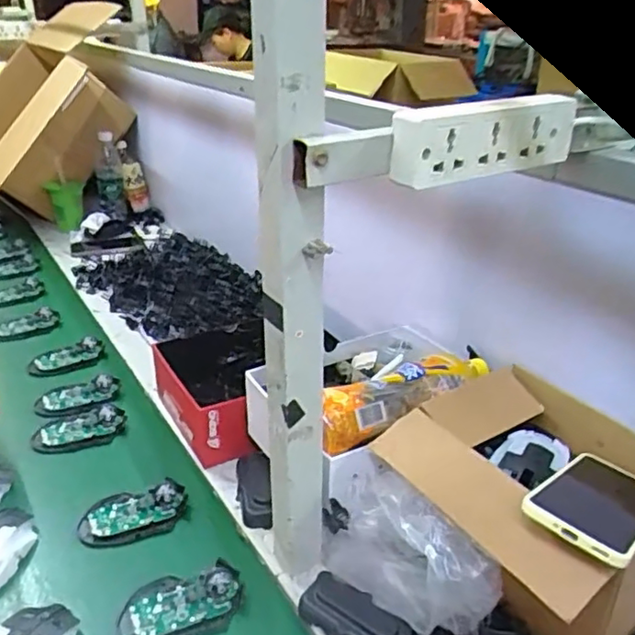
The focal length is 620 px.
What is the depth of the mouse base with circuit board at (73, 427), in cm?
82.4
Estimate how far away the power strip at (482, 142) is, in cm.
47.3
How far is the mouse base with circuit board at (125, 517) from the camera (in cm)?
68.9
